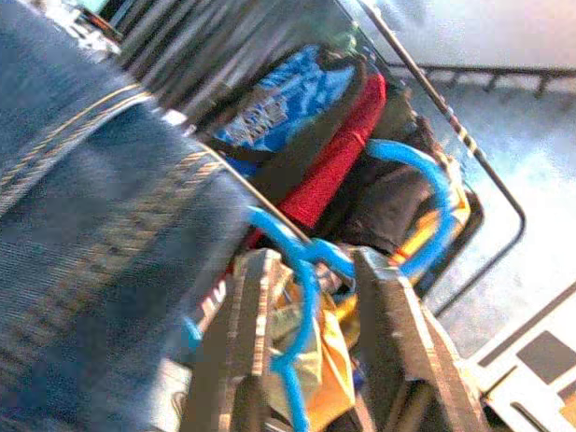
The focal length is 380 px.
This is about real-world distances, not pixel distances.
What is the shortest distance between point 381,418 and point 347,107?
0.72 metres

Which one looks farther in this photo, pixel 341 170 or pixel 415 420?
pixel 341 170

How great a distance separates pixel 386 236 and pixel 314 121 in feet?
0.88

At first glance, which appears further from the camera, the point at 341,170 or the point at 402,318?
the point at 341,170

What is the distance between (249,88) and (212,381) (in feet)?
2.65

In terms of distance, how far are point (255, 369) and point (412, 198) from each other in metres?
0.74

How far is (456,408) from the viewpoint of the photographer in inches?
2.41

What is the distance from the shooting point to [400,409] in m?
0.07

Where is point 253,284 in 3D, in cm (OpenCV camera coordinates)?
(-0.8, 1.5, 8.7)

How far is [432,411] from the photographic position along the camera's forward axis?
0.215 ft

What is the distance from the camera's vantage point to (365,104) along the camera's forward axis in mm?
739

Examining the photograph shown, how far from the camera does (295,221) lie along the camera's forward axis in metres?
0.70

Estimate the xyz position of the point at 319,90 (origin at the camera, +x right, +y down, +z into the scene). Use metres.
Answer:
(0.064, -0.255, 0.762)

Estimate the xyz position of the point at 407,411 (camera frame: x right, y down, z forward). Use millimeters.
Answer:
(21, 35, 68)

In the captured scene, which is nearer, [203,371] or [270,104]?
[203,371]

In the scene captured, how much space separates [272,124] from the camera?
0.76m

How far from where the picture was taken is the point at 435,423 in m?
0.06

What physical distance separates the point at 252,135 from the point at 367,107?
0.764 ft

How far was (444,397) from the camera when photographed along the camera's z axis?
6.3cm

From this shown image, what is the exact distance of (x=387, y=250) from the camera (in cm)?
74.9

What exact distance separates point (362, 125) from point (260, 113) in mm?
206
